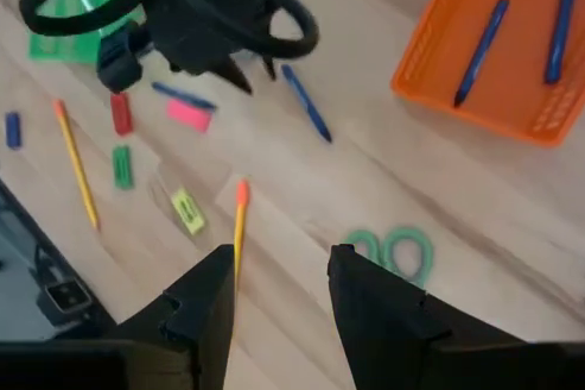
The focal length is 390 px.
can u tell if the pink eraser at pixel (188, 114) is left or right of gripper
Left
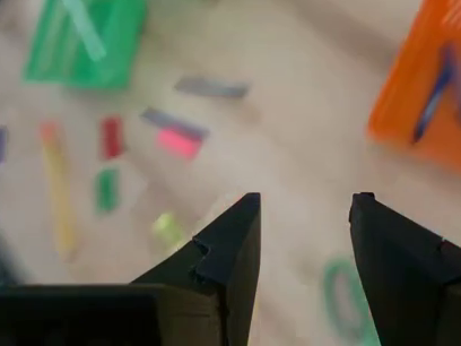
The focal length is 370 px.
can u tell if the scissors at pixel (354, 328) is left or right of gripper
Right
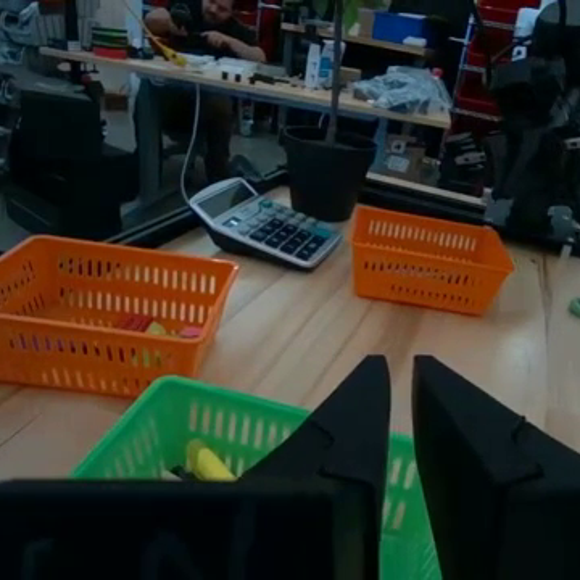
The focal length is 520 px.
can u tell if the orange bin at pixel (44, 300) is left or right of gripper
Left
